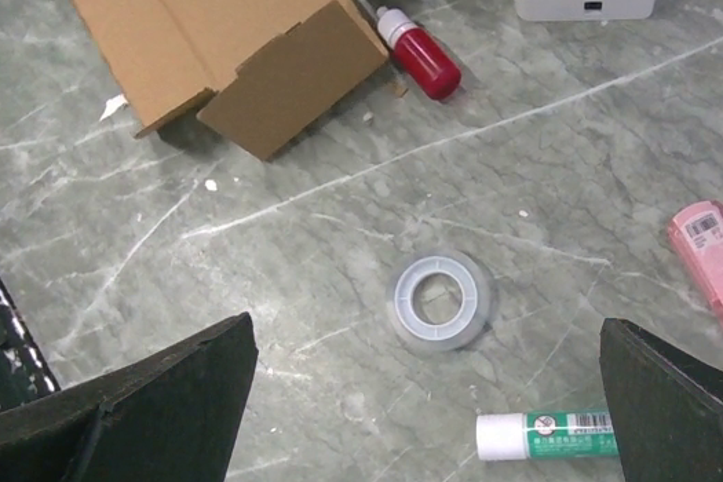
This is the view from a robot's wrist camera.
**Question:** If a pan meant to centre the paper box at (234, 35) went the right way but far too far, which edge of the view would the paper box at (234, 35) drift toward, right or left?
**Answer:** right

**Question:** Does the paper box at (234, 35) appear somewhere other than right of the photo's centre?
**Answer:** yes

